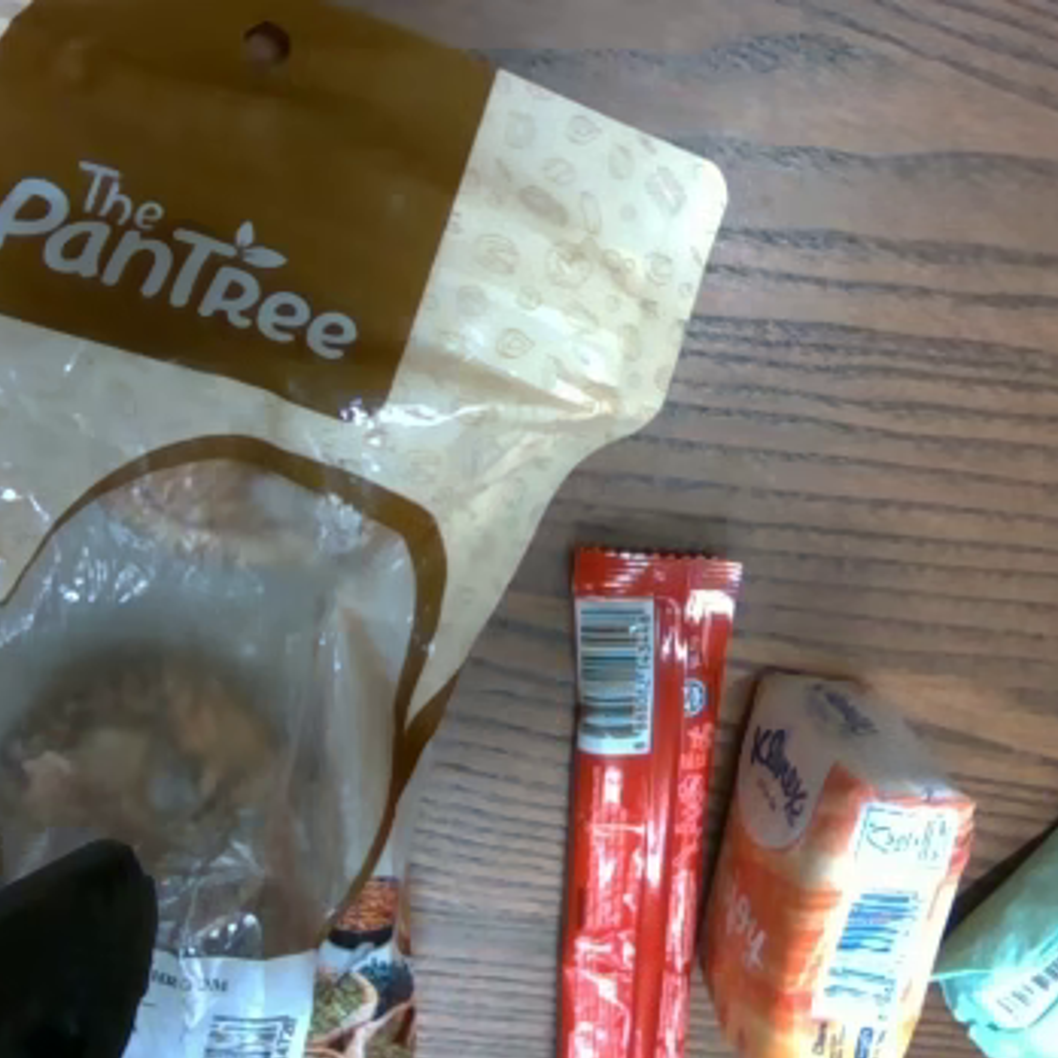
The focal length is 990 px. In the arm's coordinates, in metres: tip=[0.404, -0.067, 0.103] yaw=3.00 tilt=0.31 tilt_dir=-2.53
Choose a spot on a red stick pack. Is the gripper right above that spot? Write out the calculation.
Red stick pack: at (649, 597)
Spot straight below the gripper: (526, 588)
Offset right in the image ≈ 0.023 m
Offset up in the image ≈ -0.002 m
Image right, in the arm's axes = (cos(yaw), sin(yaw)) = (cos(3.00), sin(3.00)) = (-0.990, 0.141)
Image up, in the arm's axes = (-sin(yaw), cos(yaw)) = (-0.141, -0.990)
Move = offset right × image right + offset up × image up = 0.023 × (-0.990, 0.141) + (-0.002) × (-0.141, -0.990) = (-0.022, 0.005) m
New position = tip + move = (0.404, -0.067) + (-0.022, 0.005) = (0.382, -0.062) m
Length of the move = √((-0.022)² + 0.005²) = 0.023 m
Lined up (within 0.02 m)? 0.023 ≥ 0.02, so no
